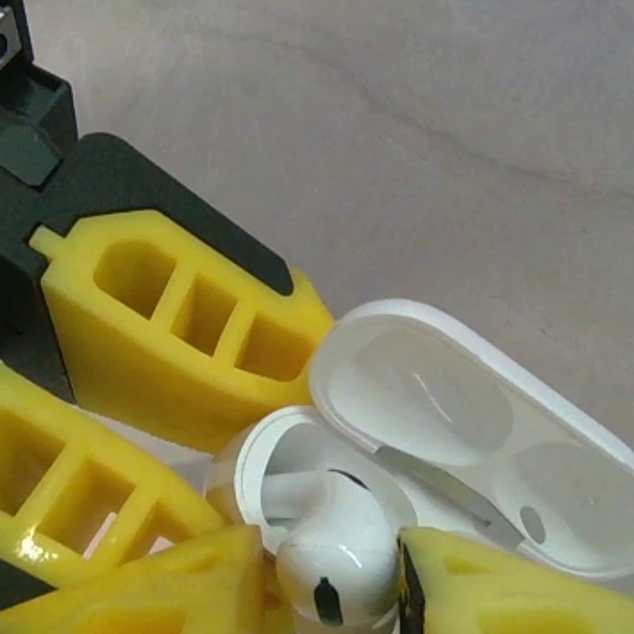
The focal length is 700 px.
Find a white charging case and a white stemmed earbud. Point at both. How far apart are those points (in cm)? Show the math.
White charging case: pixel (404, 377), depth ≈ 10.0 cm
White stemmed earbud: pixel (336, 559), depth ≈ 8.0 cm
Difference across the image ≈ 2.1 cm
Depth difference = 10.0 - 8.0 = 2.0 cm
Total distance = sqrt(difference across the image^2 + depth difference^2) = sqrt(2.1^2 + 2.0^2) = 2.9 cm
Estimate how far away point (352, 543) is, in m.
0.082
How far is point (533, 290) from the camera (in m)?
0.295
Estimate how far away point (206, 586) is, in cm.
7.3
